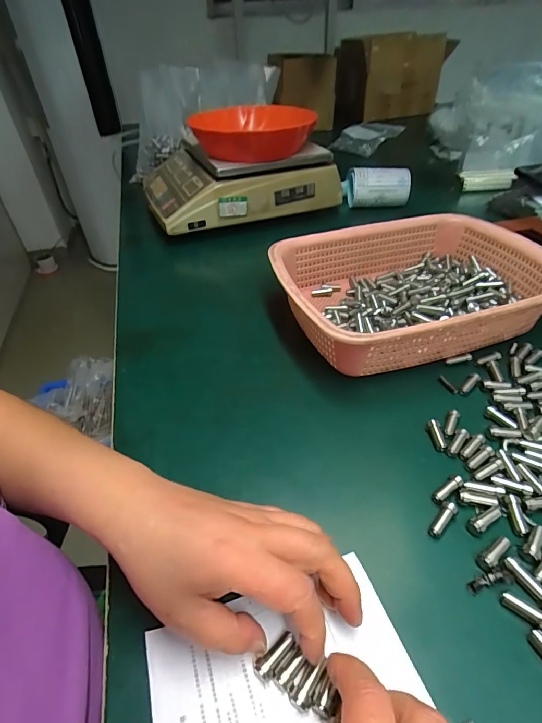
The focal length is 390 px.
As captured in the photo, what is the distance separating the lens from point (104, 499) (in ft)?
0.738

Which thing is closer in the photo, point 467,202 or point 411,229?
point 411,229

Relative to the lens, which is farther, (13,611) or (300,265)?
(300,265)

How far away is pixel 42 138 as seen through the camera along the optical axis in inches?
80.62

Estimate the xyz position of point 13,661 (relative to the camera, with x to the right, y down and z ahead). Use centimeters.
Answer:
(-11.9, 13.8, 18.0)

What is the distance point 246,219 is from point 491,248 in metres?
0.380

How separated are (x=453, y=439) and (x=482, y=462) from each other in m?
0.028

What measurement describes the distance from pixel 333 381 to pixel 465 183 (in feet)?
2.153

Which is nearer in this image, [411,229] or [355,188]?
[411,229]

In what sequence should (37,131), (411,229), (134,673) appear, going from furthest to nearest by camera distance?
(37,131) → (411,229) → (134,673)

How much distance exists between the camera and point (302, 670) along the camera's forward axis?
0.212 m

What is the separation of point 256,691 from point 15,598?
0.135m

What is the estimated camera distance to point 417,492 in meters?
0.299

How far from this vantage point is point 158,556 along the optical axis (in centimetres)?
20.2

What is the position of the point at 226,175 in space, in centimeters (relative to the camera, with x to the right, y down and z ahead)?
(-7.0, -29.8, 62.3)

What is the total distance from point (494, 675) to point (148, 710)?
0.191m

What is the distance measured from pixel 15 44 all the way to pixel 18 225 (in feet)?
2.602

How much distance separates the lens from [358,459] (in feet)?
1.057

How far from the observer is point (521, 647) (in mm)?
225

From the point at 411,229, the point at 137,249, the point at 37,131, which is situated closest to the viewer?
the point at 411,229

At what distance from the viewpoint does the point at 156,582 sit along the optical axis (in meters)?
0.202

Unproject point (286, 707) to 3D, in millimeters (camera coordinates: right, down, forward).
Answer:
(8, 183, 207)

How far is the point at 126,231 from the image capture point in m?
0.714
